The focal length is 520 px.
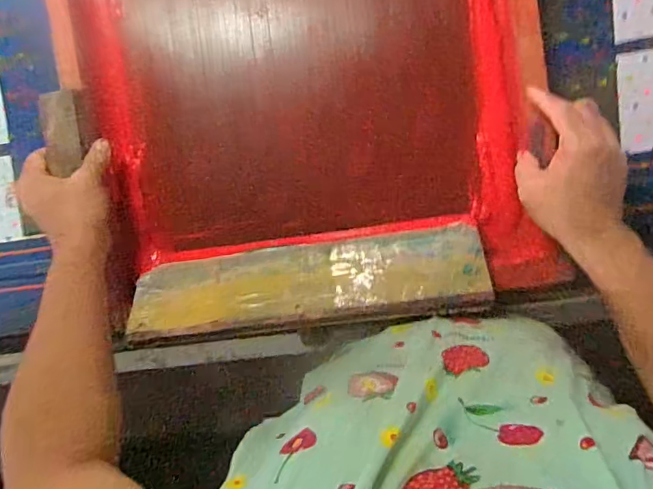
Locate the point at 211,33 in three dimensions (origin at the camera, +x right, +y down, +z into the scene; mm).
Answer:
(-135, -248, 606)

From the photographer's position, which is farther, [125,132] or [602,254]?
[125,132]

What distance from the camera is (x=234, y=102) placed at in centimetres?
61.6

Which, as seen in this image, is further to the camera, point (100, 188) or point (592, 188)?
point (100, 188)

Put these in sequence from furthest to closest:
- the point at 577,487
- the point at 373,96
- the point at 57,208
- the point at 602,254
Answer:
the point at 373,96, the point at 57,208, the point at 602,254, the point at 577,487

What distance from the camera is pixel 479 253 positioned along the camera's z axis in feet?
1.754

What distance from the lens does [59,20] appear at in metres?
0.582

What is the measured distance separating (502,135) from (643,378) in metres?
0.273

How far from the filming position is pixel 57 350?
519 mm

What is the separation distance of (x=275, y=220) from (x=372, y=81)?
200 mm

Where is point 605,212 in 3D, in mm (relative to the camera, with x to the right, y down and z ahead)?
(253, -29, 469)

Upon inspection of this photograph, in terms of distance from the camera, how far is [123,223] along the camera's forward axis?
62.9 centimetres

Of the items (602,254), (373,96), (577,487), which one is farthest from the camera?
(373,96)

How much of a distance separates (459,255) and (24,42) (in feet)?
1.918

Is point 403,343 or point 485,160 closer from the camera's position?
point 403,343

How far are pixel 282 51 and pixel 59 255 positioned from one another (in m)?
0.332

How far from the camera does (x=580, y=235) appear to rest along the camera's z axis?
46.9 centimetres

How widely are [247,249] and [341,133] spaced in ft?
0.590

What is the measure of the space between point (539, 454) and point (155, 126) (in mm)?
529

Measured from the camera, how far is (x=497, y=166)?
0.568 metres

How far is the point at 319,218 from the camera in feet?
2.064

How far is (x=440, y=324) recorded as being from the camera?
0.508 m

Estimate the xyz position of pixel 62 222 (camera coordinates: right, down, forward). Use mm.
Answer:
(-278, -23, 544)
